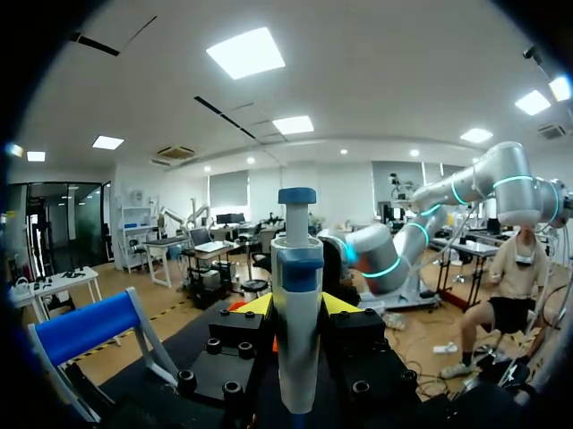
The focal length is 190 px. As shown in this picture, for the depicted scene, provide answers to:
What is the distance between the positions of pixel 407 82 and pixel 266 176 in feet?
15.004

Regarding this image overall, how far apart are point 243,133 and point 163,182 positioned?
2997 millimetres

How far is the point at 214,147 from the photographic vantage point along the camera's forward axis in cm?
364.9

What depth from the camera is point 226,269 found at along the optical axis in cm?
269.8

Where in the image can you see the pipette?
(297, 304)

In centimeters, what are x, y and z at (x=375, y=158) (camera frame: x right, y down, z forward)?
(216.8, -176.7, 462.7)

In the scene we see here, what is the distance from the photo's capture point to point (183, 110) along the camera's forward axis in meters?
1.901

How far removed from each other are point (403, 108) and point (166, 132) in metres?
3.746

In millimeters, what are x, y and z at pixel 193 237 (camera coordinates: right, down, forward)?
(-1250, 168, 2099)

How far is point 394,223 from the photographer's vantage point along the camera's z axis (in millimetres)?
4269

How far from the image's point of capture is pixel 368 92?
1835mm

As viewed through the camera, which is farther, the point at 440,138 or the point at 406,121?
the point at 440,138

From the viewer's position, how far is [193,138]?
9.542 feet

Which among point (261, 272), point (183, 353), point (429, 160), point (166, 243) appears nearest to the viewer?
point (183, 353)

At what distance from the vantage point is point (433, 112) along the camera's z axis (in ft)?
6.252

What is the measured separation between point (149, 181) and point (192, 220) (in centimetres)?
242.8

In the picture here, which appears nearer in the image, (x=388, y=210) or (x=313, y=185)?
(x=388, y=210)

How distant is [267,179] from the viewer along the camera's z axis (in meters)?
5.466
